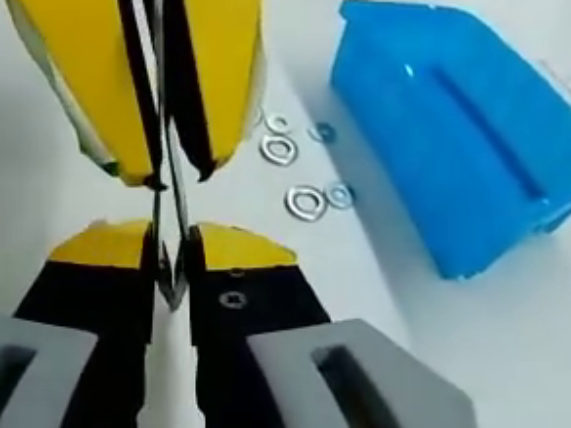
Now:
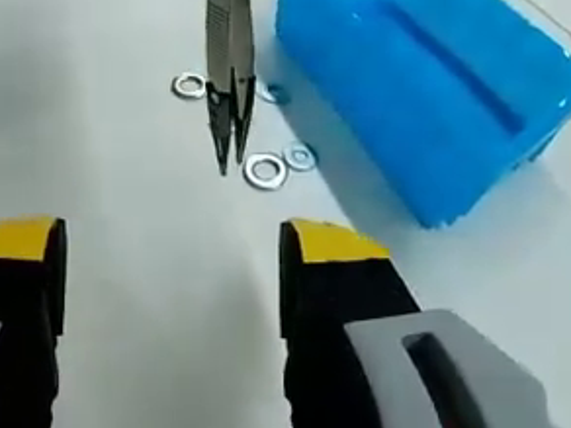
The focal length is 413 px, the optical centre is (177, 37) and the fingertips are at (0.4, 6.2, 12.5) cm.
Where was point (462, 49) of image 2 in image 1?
[499, 119]
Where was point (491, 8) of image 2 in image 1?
[532, 85]
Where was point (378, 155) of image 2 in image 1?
[411, 203]
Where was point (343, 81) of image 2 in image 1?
[389, 131]
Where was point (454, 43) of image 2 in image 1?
[493, 113]
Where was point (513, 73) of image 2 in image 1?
[542, 148]
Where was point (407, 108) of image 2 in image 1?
[448, 160]
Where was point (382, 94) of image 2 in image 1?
[426, 146]
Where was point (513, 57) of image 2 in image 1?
[544, 133]
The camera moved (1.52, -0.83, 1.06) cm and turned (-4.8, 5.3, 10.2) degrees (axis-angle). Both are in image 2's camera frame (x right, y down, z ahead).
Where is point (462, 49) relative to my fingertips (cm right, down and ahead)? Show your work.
Match in image 1: (499, 119)
Lens distortion: too large to triangulate
Depth by eye ≈ 21.7 cm
Right of the camera ≈ 18.1 cm
Down from the camera ≈ 0.8 cm
Offset = (right, down, depth) − fingertips = (18.1, 0.8, 21.7) − (0.4, 6.2, 12.5) = (17.7, -5.4, 9.2) cm
Would the fingertips close on that exact spot? no
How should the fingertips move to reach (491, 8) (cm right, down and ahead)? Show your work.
Match in image 1: (532, 85)
Lens distortion: too large to triangulate
Depth by eye ≈ 19.4 cm
Right of the camera ≈ 18.8 cm
Down from the camera ≈ -1.7 cm
Offset = (right, down, depth) − fingertips = (18.8, -1.7, 19.4) − (0.4, 6.2, 12.5) = (18.4, -7.9, 6.9) cm
Would the fingertips close on that exact spot? no
